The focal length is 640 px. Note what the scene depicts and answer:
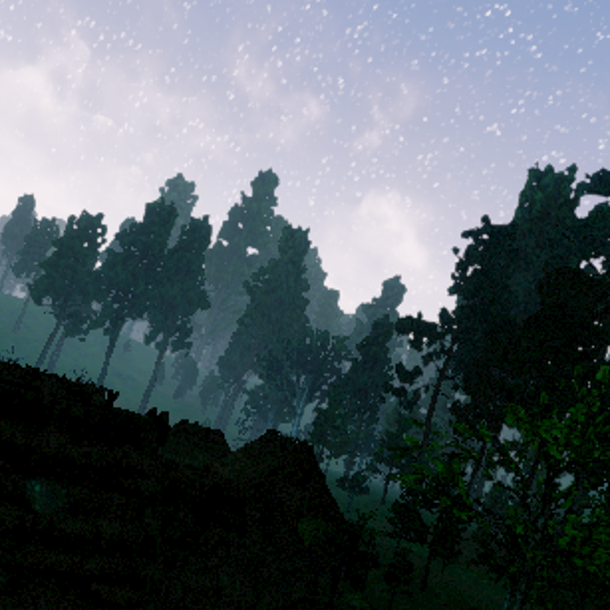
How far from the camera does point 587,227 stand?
7173 cm

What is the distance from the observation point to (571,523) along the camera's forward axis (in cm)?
2341

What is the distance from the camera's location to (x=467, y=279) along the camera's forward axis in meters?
73.1

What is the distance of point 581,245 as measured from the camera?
71.1 meters

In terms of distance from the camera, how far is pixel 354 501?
77.7m

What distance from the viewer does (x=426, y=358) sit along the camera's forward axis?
258 ft

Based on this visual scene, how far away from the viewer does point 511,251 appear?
238 feet

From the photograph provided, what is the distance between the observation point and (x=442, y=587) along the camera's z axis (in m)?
43.8
